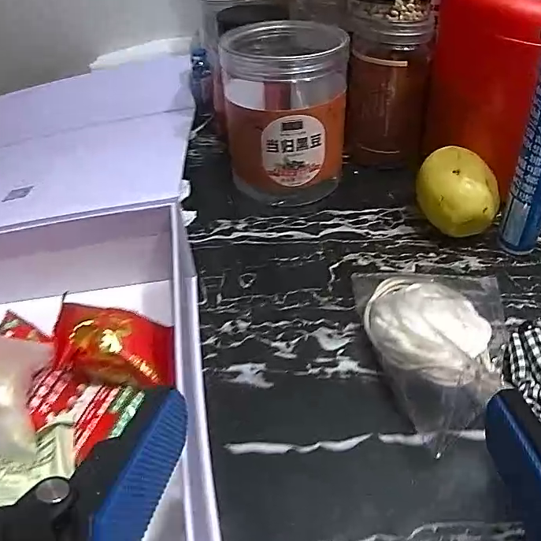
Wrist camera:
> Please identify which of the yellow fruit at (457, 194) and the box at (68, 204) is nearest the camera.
box
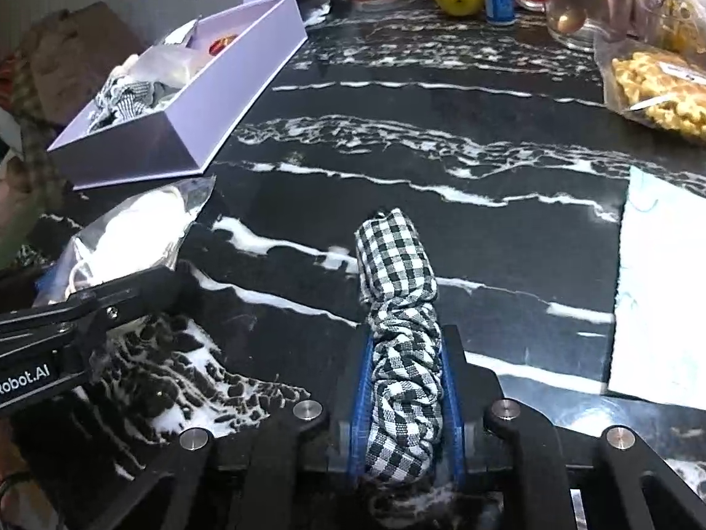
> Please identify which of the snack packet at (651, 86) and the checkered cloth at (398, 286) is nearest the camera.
checkered cloth
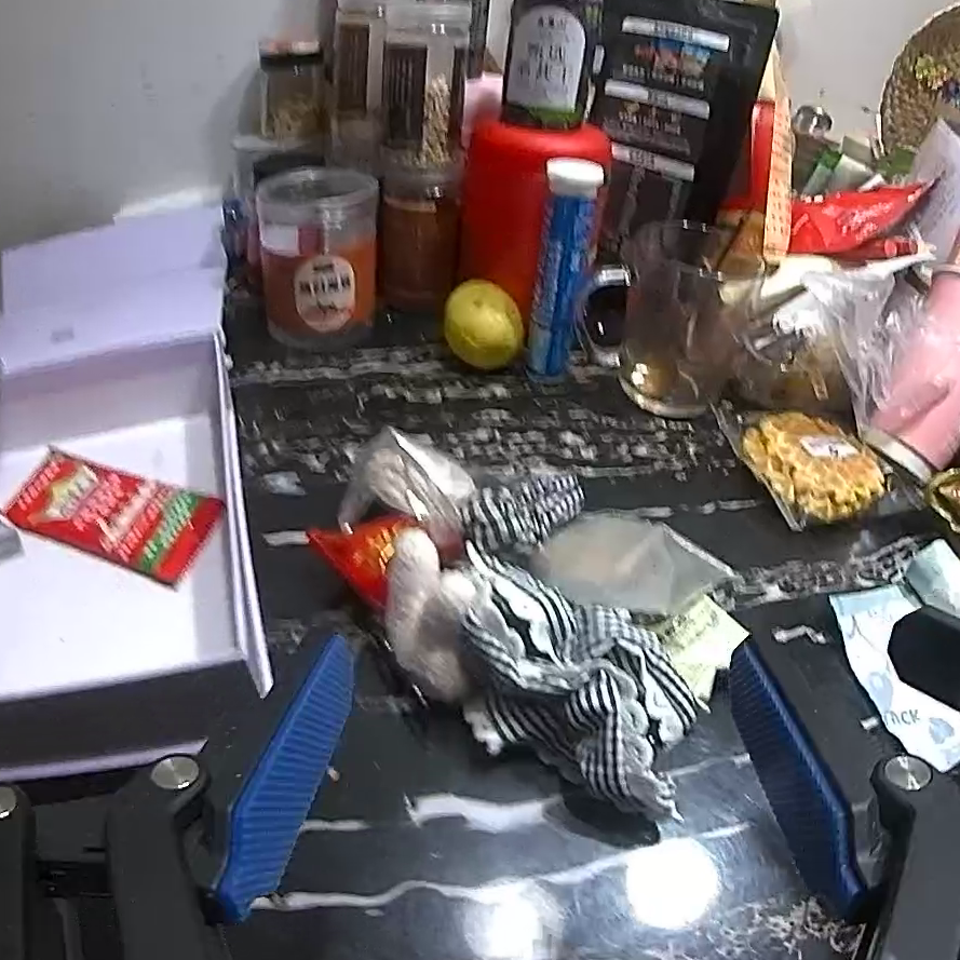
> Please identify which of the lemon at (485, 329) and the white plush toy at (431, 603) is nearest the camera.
white plush toy
